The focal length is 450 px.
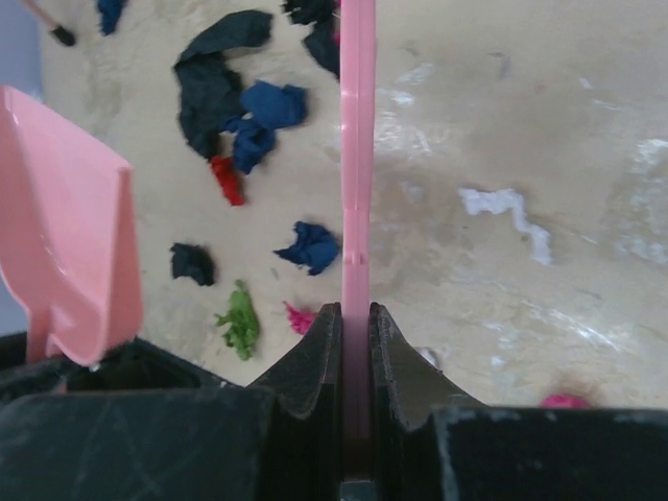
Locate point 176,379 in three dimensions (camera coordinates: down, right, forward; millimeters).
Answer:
(155, -188, 554)

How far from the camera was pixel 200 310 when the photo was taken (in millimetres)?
525

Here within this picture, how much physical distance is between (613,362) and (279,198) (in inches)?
11.98

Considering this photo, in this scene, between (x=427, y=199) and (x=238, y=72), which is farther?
(x=238, y=72)

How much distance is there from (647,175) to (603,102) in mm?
52

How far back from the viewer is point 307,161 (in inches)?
16.07

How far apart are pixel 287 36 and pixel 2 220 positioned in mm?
260

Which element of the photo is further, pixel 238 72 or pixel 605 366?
pixel 238 72

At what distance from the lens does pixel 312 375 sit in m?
0.09

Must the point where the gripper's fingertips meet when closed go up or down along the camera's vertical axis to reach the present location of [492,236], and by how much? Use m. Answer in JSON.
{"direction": "up", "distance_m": 0.038}

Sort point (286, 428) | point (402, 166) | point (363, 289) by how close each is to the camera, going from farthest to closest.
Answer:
point (402, 166), point (363, 289), point (286, 428)

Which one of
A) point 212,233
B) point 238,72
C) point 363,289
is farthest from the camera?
point 212,233

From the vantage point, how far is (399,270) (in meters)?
0.37

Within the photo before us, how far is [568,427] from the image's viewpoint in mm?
31

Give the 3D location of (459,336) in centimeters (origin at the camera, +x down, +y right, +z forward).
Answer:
(6.7, 9.9, 34.9)

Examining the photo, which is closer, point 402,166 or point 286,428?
point 286,428

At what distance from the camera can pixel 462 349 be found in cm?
34.9

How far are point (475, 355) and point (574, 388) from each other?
0.07 metres

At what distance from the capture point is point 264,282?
18.14 inches

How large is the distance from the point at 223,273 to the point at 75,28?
37.3 cm

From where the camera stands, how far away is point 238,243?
1.553 ft

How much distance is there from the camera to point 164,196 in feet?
1.74

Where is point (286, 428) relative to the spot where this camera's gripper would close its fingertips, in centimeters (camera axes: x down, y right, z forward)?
(-1.3, -1.1, -10.9)

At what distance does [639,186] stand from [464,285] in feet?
0.43

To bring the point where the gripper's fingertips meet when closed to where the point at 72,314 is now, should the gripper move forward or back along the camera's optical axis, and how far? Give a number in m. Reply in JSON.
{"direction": "forward", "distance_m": 0.129}

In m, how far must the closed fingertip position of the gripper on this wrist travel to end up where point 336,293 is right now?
0.27

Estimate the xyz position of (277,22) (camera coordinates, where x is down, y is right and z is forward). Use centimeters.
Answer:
(-20.1, -5.0, 40.5)
